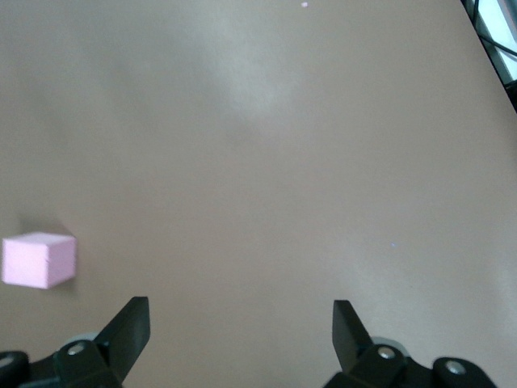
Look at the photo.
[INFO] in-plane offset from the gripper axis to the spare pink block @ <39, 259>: left 11.5 in, down 1.8 in
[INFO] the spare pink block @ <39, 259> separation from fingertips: 15.3 in
